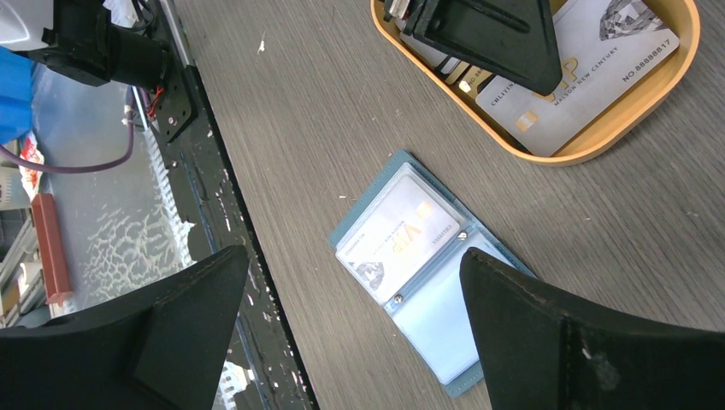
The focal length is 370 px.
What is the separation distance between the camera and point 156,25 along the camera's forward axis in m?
0.485

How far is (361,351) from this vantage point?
31.2 cm

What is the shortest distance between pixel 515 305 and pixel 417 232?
0.556ft

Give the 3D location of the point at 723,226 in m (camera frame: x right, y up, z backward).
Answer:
(0.188, -0.009, -0.188)

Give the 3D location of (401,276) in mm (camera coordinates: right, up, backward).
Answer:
(32, -50, -278)

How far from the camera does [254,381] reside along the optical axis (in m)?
0.382

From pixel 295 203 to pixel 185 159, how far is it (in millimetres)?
192

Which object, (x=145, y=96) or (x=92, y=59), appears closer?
(x=92, y=59)

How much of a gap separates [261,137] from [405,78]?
16.9 centimetres

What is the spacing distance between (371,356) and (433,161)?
0.549 ft

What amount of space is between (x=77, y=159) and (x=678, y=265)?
0.807 metres

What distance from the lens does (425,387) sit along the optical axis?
279mm

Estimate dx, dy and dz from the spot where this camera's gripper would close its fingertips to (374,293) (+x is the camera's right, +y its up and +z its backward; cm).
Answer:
(1.6, -4.8, -14.1)

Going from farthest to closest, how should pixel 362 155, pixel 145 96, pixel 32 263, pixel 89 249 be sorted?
pixel 32 263
pixel 89 249
pixel 145 96
pixel 362 155

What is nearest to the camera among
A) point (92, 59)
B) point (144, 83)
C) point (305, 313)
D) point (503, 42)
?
point (503, 42)

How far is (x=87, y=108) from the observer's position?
2.033 ft

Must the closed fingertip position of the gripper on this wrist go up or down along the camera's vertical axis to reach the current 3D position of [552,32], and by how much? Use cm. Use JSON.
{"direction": "up", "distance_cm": 10.4}

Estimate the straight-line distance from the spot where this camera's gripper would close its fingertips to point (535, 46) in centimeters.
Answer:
13.9

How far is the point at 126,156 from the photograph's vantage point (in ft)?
1.725

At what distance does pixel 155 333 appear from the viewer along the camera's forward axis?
0.274ft

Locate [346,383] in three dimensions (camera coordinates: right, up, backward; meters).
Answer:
(-0.010, -0.151, -0.320)

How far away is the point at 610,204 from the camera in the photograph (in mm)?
215

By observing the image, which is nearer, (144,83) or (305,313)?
(305,313)

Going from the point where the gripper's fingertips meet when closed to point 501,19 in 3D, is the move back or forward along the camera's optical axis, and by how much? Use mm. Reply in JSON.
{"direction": "forward", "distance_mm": 28}

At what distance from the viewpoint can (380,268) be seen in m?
0.287

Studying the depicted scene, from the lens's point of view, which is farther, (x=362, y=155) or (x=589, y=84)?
(x=362, y=155)

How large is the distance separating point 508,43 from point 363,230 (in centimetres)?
16.4
